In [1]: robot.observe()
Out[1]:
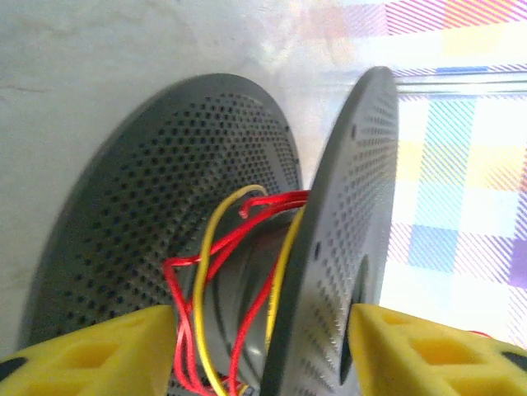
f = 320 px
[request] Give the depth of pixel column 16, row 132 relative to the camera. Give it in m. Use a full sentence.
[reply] The distance from the camera to pixel column 16, row 132 is 0.072 m.
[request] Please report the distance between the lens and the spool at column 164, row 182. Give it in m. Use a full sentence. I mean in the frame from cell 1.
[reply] In camera coordinates, the spool at column 164, row 182 has a depth of 0.116 m.
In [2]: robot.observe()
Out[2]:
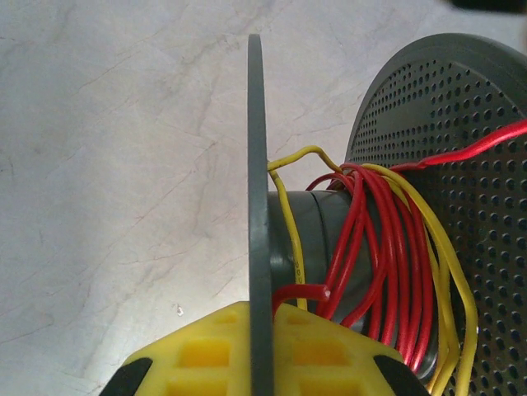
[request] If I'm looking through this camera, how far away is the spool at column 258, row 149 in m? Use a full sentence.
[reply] Relative to the camera, the spool at column 258, row 149 sits at a depth of 0.064 m.
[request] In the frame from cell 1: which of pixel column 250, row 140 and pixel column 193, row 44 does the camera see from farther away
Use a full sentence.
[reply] When pixel column 250, row 140 and pixel column 193, row 44 are compared by camera distance, the farther is pixel column 250, row 140.
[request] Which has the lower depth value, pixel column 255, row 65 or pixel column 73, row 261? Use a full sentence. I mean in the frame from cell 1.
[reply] Comparing how far pixel column 255, row 65 and pixel column 73, row 261 are from the camera, the nearer is pixel column 73, row 261.
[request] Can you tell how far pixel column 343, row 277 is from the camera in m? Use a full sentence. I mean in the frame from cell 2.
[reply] The camera is separated from pixel column 343, row 277 by 0.120 m.
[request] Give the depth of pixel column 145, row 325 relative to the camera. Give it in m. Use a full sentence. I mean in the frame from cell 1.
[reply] In camera coordinates, pixel column 145, row 325 has a depth of 0.077 m.
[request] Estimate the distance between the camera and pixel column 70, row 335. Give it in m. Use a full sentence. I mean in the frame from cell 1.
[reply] The estimated depth of pixel column 70, row 335 from the camera is 0.071 m.
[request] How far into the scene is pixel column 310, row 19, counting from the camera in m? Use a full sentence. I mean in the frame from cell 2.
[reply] In camera coordinates, pixel column 310, row 19 has a depth of 0.354 m.
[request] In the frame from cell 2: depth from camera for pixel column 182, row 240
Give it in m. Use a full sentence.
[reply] The distance from the camera to pixel column 182, row 240 comes out to 0.302 m.
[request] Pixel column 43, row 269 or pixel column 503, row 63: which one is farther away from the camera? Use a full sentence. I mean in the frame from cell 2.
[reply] Depth comparison of pixel column 43, row 269 and pixel column 503, row 63: the farther is pixel column 43, row 269.
